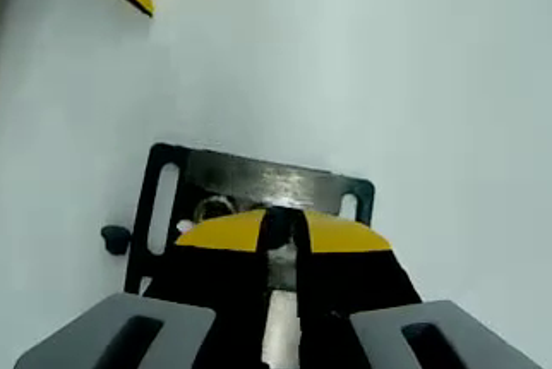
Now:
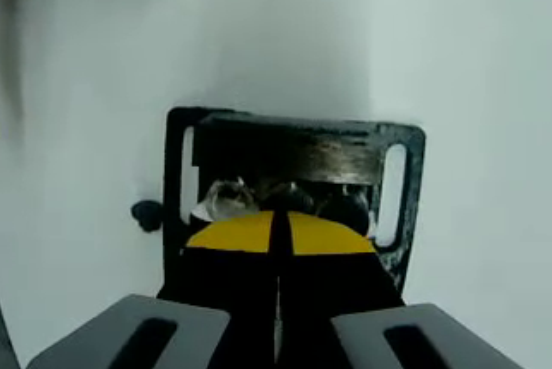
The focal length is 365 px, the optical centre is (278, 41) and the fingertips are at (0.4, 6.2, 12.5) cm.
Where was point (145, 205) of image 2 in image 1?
[113, 230]
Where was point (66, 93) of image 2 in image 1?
[40, 110]
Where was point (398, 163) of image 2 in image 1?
[350, 210]
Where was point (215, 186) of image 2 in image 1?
[201, 204]
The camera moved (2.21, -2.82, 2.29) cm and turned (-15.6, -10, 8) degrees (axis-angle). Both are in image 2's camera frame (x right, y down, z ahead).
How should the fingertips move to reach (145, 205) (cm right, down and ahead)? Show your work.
Match in image 1: (113, 230)
Lens distortion: too large to triangulate
Estimated depth ≈ 18.2 cm
Right of the camera ≈ -7.5 cm
Down from the camera ≈ 9.3 cm
From the fingertips = (right, down, depth) - fingertips = (-7.5, 9.3, 18.2) - (0.4, 6.2, 12.5) = (-7.9, 3.1, 5.7) cm
Is that point where the fingertips would close? no
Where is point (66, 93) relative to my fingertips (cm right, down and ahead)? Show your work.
Match in image 1: (40, 110)
Lens distortion: too large to triangulate
Estimated depth ≈ 20.6 cm
Right of the camera ≈ -13.8 cm
Down from the camera ≈ 3.4 cm
From the fingertips = (right, down, depth) - fingertips = (-13.8, 3.4, 20.6) - (0.4, 6.2, 12.5) = (-14.2, -2.8, 8.1) cm
Is that point where the fingertips would close? no
